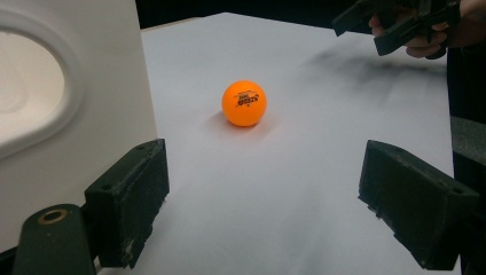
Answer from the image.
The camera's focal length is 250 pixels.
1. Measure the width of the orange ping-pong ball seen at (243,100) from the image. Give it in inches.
It measures about 1.5 in.
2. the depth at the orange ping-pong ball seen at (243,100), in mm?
Approximately 208 mm.
